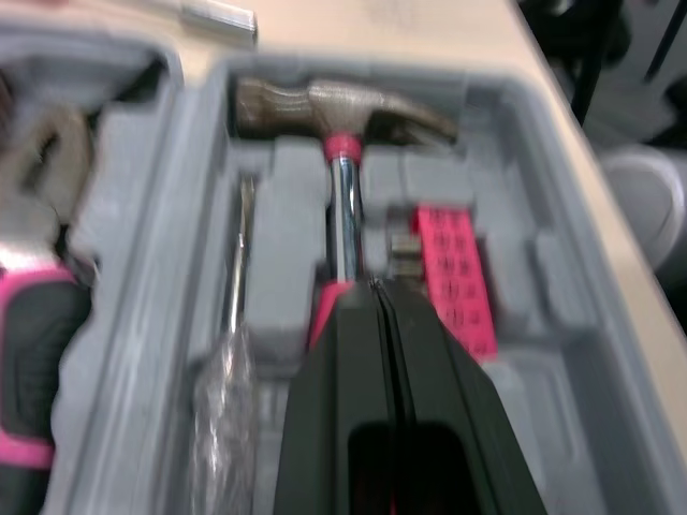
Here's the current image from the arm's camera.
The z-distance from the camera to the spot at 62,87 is 140 mm.
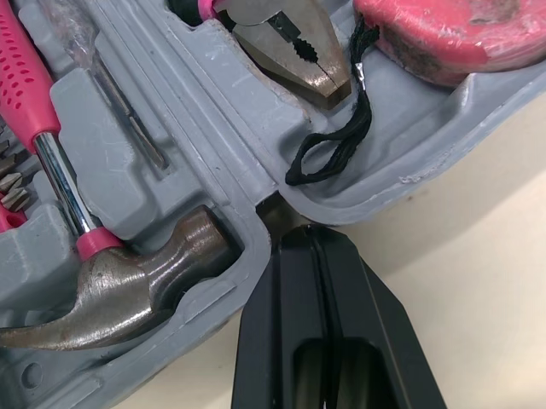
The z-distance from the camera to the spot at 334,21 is 109 mm.
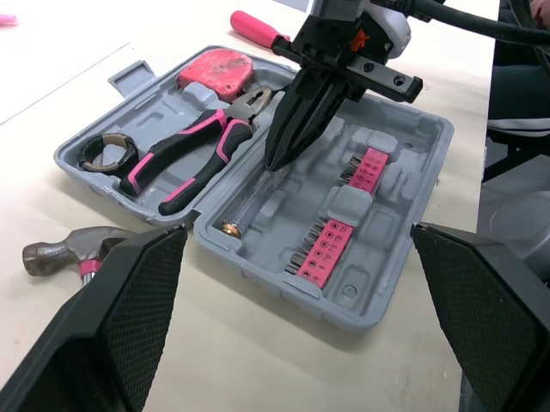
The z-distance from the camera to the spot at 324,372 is 168 mm.
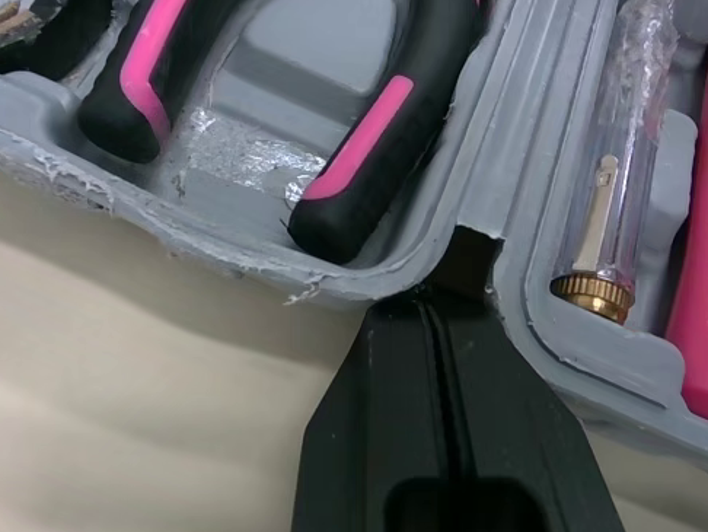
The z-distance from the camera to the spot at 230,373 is 91 mm.
